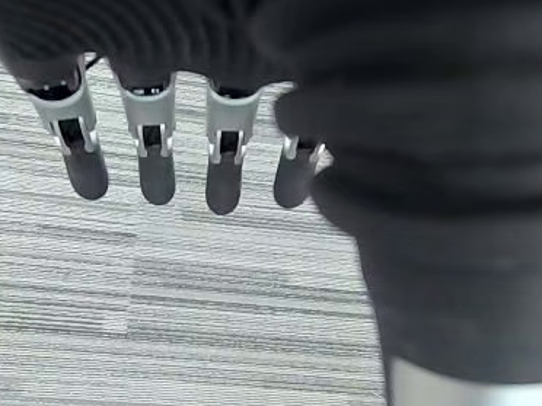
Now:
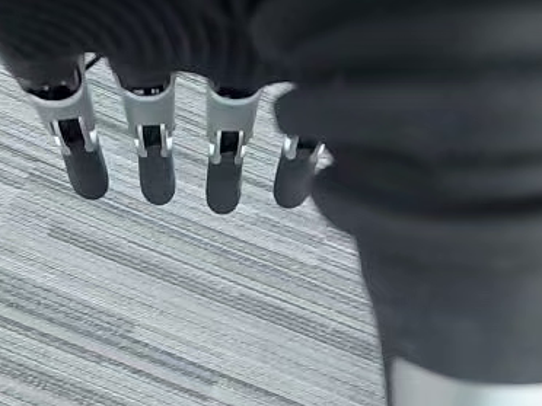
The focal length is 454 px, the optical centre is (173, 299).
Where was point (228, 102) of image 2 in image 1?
on the gripper
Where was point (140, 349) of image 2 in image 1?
[303, 290]
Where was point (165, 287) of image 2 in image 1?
[298, 233]
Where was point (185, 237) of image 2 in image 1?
hidden
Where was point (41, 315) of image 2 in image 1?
[208, 286]
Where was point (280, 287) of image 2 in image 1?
hidden
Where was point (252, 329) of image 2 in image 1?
hidden
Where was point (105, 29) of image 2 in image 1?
on the gripper
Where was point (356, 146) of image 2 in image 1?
on the gripper
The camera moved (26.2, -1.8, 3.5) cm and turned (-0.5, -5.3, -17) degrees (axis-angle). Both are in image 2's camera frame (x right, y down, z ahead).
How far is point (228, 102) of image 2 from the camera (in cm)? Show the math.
In image 1: it moves with the camera, so can't triangulate
Estimated depth ≈ 14.3 cm
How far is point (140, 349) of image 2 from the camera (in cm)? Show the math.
In image 1: (303, 290)
Lens distortion: small
With the camera's turn undone = (303, 290) rotated by (0.5, 5.3, 17) degrees = (347, 332)
Disparity in x = 347 - 140 = 207 px
Pixels from centre = 347 - 173 = 174 px
Depth = (focal length * move right - pixels from centre * move ahead) / disparity = (454 * 26.2 - 174 * 3.5) / 207 = (11894.8 - 609) / 207 = 11285.8 / 207 = 54.5 cm
